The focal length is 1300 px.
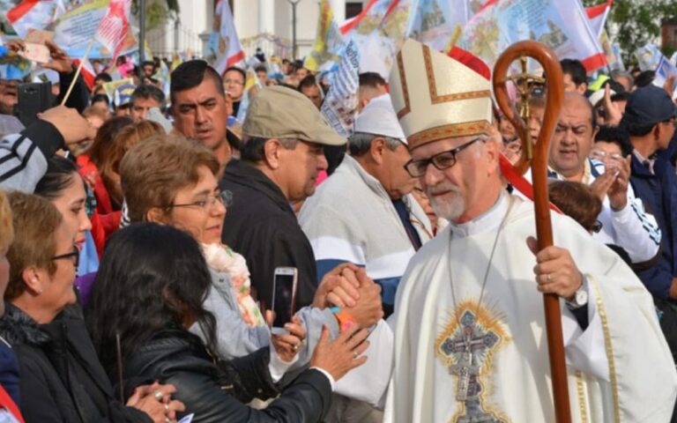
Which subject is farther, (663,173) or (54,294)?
(663,173)

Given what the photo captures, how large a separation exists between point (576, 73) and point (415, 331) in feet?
22.4

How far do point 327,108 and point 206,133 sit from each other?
238 cm

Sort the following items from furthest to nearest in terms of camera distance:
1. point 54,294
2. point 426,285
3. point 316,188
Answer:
point 316,188
point 426,285
point 54,294

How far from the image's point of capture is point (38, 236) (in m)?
3.65

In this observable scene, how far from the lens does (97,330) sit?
12.9 feet

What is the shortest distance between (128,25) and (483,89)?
5.95 meters

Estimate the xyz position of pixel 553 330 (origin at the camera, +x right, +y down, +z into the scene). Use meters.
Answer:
(0.65, 0.36, 3.95)

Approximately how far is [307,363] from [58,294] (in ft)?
3.19

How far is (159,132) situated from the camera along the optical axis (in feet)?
21.5

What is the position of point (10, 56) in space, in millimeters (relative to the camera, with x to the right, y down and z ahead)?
(-2333, -1099, 9227)

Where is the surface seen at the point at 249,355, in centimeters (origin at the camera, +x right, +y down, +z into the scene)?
(-29, 47, 427)

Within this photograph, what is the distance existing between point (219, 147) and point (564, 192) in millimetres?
2052

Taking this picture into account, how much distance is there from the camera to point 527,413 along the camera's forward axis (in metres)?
4.25

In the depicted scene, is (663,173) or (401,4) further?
(401,4)

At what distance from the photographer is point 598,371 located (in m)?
4.08

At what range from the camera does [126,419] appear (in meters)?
3.55

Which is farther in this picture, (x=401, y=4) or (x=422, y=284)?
(x=401, y=4)

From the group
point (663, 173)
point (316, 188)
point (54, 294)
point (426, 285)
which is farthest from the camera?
point (663, 173)

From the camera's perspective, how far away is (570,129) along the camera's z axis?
7.11 meters

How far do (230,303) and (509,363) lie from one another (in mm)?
964

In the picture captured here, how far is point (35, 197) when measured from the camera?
3725 millimetres

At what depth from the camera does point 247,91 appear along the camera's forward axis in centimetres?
1499
